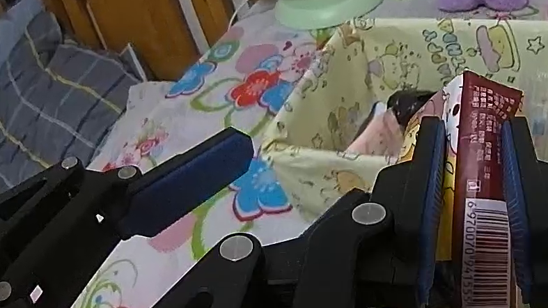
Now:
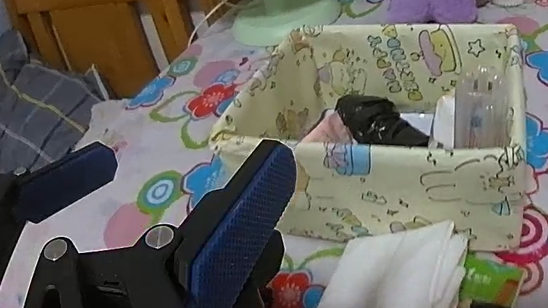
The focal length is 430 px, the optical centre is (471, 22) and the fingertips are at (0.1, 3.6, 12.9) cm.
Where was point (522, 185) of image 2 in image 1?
out of view
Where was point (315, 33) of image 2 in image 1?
[366, 27]
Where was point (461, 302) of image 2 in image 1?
out of view
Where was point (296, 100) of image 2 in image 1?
[347, 96]
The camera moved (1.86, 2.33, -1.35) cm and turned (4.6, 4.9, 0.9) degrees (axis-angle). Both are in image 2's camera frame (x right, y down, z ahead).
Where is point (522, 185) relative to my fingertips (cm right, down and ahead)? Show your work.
Match in image 1: out of view, so can't triangulate
Estimated depth ≈ 22.8 cm
Right of the camera ≈ 2.9 cm
Down from the camera ≈ 9.2 cm
From the fingertips = (right, down, depth) − fingertips = (2.9, 9.2, 22.8) − (0.1, 3.6, 12.9) = (2.8, 5.6, 9.9) cm
Between the fingers? no
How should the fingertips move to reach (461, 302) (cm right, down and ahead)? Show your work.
Match in image 1: out of view, so can't triangulate
Estimated depth ≈ 20.3 cm
Right of the camera ≈ -0.6 cm
Down from the camera ≈ 15.6 cm
From the fingertips = (right, down, depth) − fingertips = (-0.6, 15.6, 20.3) − (0.1, 3.6, 12.9) = (-0.7, 12.0, 7.4) cm
Between the fingers? no
